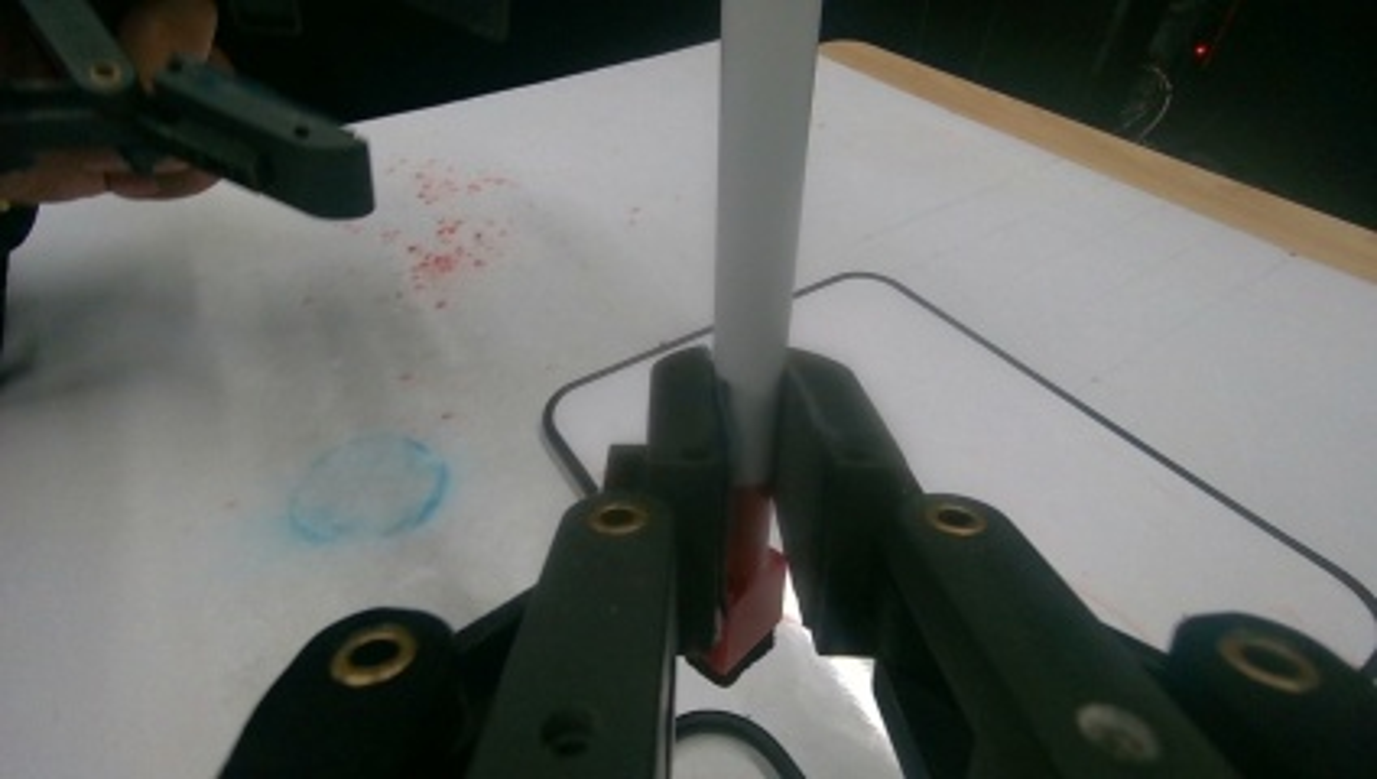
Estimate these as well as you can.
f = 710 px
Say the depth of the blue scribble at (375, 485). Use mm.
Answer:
About 224 millimetres.
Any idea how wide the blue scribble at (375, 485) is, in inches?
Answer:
roughly 1.9 inches
